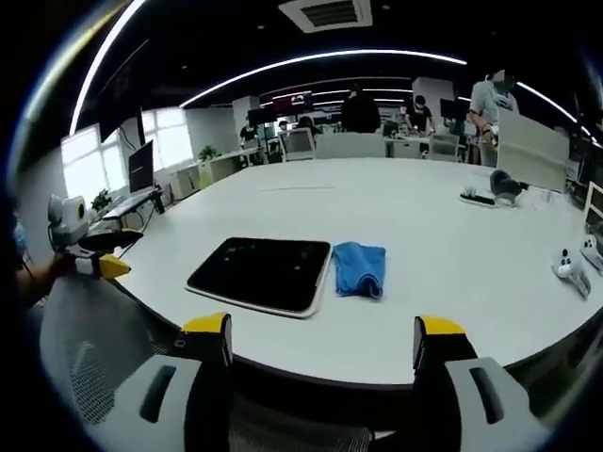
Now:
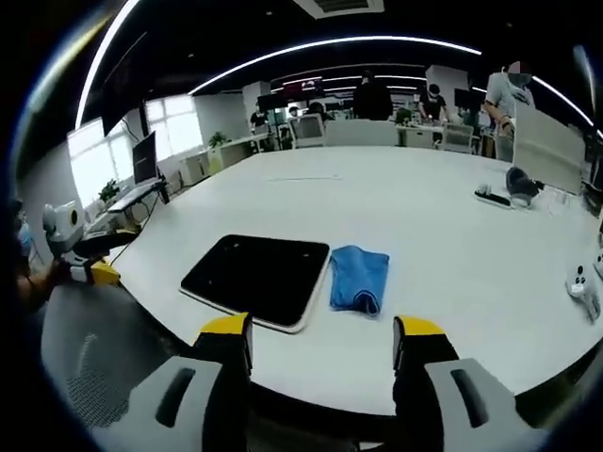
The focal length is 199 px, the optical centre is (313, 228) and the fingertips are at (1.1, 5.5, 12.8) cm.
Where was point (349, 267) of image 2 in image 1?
[350, 260]
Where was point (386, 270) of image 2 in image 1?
[384, 262]
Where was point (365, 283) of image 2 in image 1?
[366, 271]
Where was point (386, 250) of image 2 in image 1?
[382, 244]
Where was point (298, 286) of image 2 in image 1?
[304, 278]
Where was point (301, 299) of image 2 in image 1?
[309, 289]
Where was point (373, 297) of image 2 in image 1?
[375, 279]
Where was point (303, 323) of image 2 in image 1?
[313, 309]
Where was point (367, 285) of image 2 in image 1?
[369, 271]
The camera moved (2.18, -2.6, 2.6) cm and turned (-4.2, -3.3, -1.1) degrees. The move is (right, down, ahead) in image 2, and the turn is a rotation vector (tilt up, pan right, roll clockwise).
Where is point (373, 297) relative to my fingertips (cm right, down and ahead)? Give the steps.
Match in image 1: (375, 279)
Lens distortion: small
With the camera's turn undone = (375, 279) rotated by (4.2, 3.3, 1.1) degrees = (386, 266)
Parallax in y = 266 − 297 = -31 px
Pixels from centre = 266 − 228 = 38 px
Depth = (focal length × move down − pixels from centre × move ahead) ÷ parallax = (199 × (-2.6) − 38 × 2.6) ÷ (-31) = (-517.4 − 98.8) ÷ (-31) = -616.2 ÷ (-31) = 19.9 cm
Right of the camera ≈ 6.5 cm
Down from the camera ≈ 7.4 cm
Offset = (right, down, depth) − fingertips = (6.5, 7.4, 19.9) − (1.1, 5.5, 12.8) = (5.4, 1.9, 7.1) cm
Is that point where the fingertips would close? no
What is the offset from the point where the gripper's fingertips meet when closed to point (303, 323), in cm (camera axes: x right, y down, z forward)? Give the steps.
Match in image 1: (313, 309)
Lens distortion: too large to triangulate
Estimated depth ≈ 19.9 cm
Right of the camera ≈ -1.0 cm
Down from the camera ≈ 10.4 cm
Offset = (right, down, depth) − fingertips = (-1.0, 10.4, 19.9) − (1.1, 5.5, 12.8) = (-2.1, 4.9, 7.1) cm
Is that point where the fingertips would close? no
